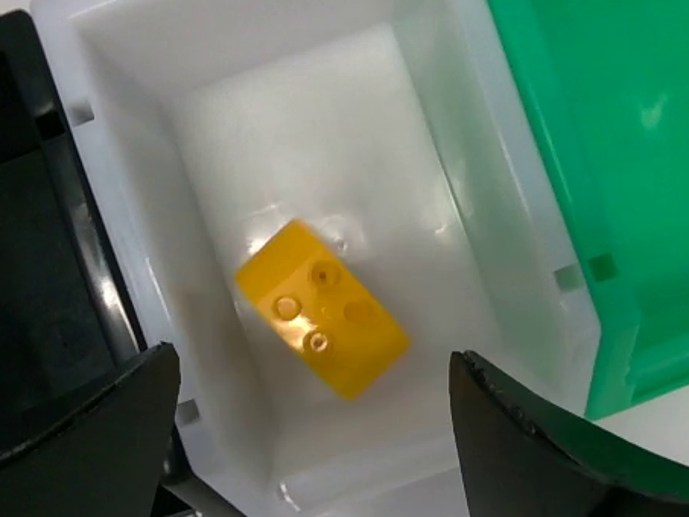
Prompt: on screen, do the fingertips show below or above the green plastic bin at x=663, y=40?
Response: below

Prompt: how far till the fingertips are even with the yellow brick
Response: 60 mm

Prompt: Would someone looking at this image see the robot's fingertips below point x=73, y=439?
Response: no

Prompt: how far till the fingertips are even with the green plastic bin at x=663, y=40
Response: 144 mm

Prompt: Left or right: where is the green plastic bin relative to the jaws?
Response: right

